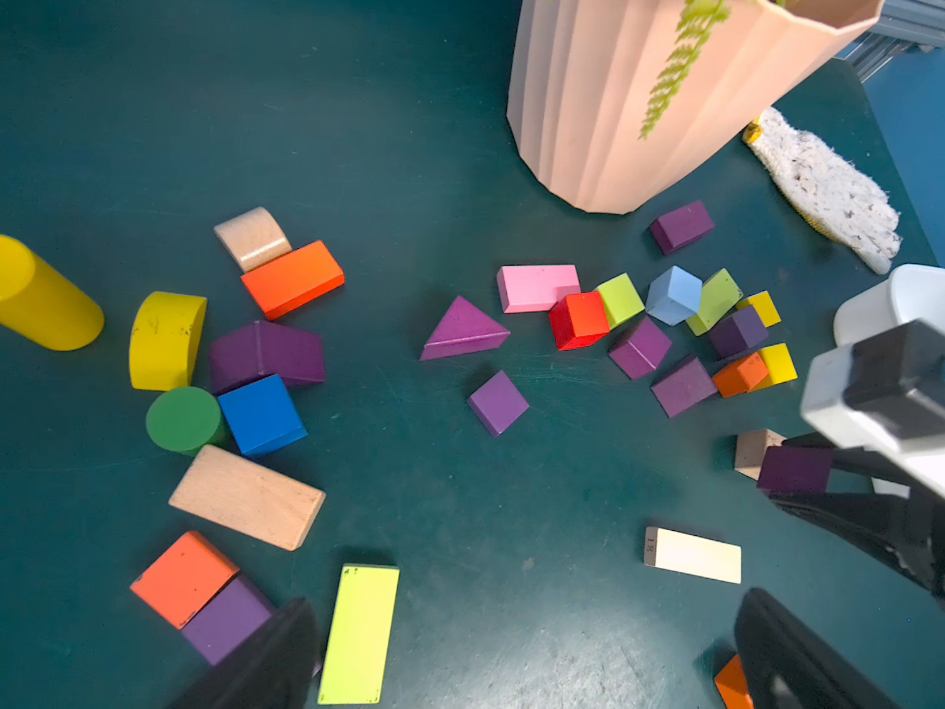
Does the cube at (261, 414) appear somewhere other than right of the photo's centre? yes
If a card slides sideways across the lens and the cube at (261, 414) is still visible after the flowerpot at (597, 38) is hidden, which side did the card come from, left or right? right
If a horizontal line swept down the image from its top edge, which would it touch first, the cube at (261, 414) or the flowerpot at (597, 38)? the flowerpot
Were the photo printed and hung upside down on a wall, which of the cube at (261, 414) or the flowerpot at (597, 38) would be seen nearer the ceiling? the cube
